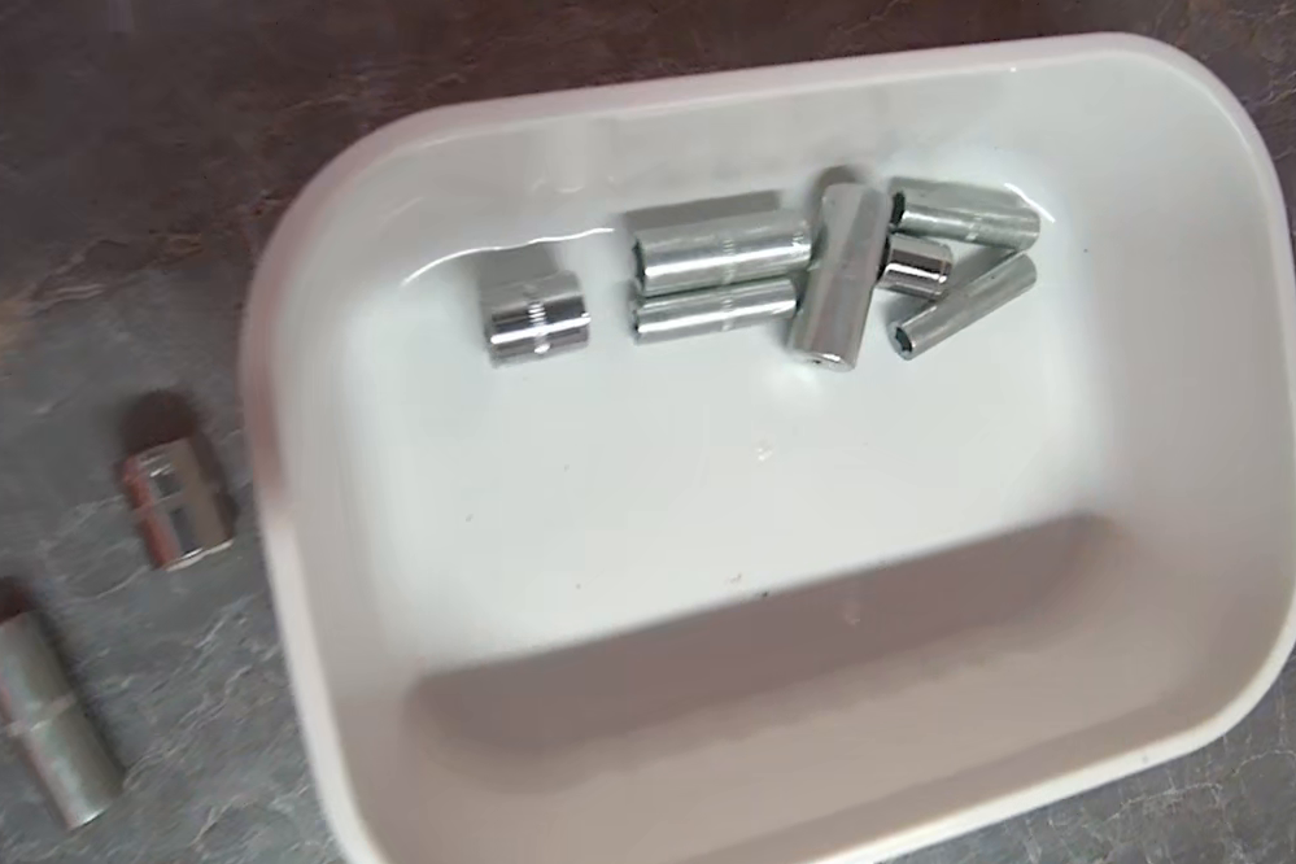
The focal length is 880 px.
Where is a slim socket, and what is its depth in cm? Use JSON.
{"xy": [974, 297], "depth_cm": 25.9}
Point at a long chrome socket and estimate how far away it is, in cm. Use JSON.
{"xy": [828, 330], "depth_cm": 24.1}
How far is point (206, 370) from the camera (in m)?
0.220
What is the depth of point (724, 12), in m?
0.249
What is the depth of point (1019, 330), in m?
0.271
